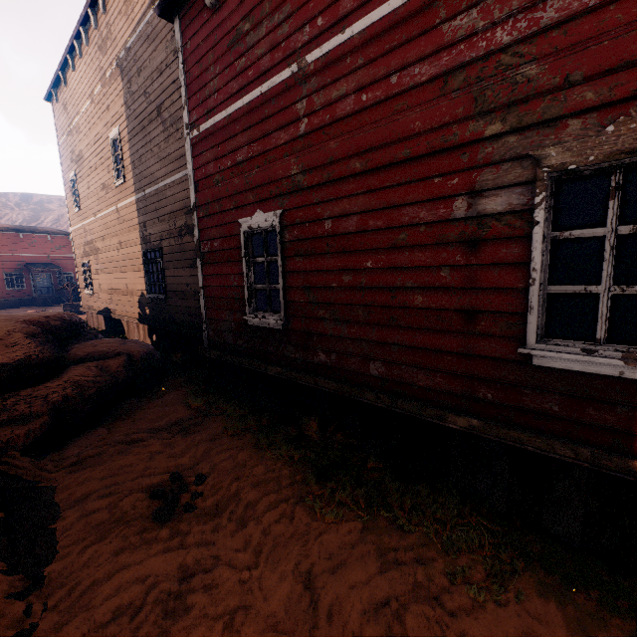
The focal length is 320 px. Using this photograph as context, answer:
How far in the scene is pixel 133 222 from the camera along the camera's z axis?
10570 millimetres

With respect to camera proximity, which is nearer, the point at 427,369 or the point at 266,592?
the point at 266,592

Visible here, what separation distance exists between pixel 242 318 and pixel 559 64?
468cm

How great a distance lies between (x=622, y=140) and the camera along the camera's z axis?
2178 mm

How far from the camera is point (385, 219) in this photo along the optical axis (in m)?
3.47

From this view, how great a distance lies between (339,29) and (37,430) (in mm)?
6488

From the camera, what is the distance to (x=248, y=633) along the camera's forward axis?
7.30 ft

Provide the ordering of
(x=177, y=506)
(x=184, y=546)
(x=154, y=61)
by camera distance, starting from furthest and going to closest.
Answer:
1. (x=154, y=61)
2. (x=177, y=506)
3. (x=184, y=546)

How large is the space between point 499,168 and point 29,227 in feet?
140

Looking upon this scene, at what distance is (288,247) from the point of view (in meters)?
4.54

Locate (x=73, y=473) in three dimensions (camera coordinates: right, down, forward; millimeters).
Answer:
(-3193, 2014, 4145)

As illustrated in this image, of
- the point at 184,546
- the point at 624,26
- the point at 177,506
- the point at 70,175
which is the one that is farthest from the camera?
the point at 70,175

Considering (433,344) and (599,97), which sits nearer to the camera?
(599,97)

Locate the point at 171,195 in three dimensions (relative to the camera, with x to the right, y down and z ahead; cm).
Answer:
(-395, -330, 856)

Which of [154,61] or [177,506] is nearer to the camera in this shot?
[177,506]

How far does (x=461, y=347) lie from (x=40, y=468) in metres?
5.34

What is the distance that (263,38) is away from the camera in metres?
4.32

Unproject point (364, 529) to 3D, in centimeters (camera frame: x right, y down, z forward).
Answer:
(45, 204, 308)

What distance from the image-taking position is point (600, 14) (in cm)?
219

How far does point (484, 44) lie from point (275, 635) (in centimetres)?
481

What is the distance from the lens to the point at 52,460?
4.43 m

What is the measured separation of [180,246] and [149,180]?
2.51 meters

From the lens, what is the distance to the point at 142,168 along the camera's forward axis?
954 centimetres
